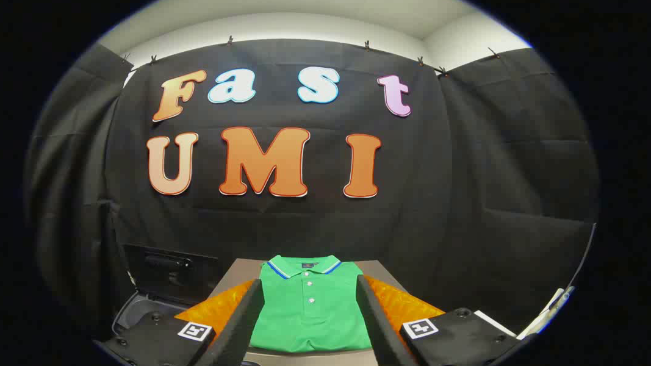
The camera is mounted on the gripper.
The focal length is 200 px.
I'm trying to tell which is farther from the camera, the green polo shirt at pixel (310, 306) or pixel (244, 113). pixel (244, 113)
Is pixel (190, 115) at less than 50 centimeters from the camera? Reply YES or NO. NO
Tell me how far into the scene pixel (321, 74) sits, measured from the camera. 80.1 centimeters
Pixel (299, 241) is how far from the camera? 83.3 centimeters
